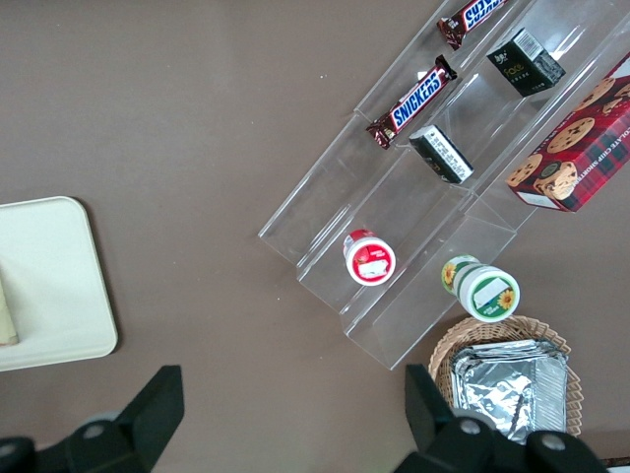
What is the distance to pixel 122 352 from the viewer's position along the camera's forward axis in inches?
25.16

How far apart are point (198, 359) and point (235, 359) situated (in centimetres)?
6.1

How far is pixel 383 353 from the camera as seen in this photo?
0.542 meters

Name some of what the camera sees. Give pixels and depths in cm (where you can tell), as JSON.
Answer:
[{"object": "red-lidded cup", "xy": [369, 259], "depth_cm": 39.7}, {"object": "clear stepped stand", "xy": [325, 222]}, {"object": "sandwich", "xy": [5, 318]}, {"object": "red cookie box", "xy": [580, 138]}, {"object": "green-lidded cup", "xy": [479, 289], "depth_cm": 37.7}, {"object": "cream tray", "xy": [55, 286]}]

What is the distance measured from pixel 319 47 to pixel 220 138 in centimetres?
19.4

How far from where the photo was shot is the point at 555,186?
0.367m

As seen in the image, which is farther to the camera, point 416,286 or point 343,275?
point 343,275

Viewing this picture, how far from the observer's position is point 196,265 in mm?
615

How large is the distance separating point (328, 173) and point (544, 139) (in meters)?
0.285

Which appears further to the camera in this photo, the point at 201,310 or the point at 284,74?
the point at 201,310

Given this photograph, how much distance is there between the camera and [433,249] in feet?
1.715

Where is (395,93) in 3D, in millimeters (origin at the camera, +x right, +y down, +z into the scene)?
(109, -206, 575)

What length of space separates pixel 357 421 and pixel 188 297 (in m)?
0.356

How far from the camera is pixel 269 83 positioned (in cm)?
56.8

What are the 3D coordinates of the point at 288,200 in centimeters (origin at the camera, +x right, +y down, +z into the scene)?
(-4.9, -5.0, 59.7)

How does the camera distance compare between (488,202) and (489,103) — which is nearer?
(488,202)

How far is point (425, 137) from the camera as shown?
419mm

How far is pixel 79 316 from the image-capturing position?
0.623 meters
